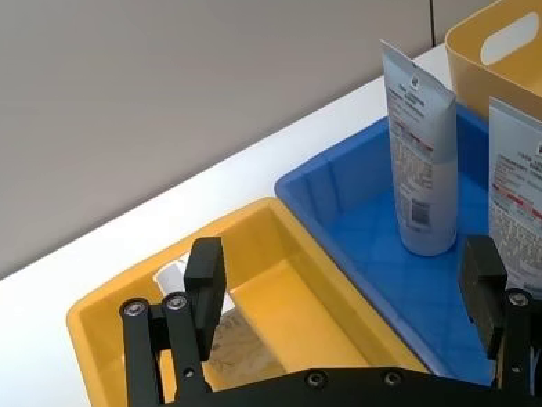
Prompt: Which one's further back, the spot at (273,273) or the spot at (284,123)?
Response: The spot at (284,123)

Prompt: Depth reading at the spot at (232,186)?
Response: 57.1 cm

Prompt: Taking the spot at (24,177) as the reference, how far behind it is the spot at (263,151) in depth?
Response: 10.2 cm

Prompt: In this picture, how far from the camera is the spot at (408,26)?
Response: 67.3 cm

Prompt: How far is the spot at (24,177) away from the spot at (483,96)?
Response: 41.5 cm

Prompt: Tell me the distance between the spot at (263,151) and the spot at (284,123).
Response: 5.3 cm

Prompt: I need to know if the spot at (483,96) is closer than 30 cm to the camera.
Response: No

